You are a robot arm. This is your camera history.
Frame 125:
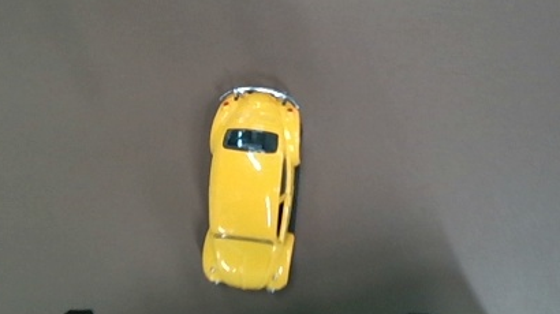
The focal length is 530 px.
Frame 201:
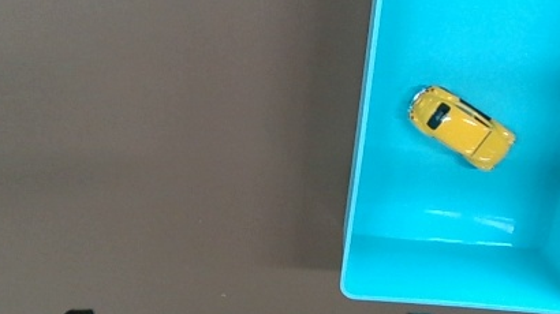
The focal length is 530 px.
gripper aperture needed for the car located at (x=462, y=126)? About 4.3 centimetres across.
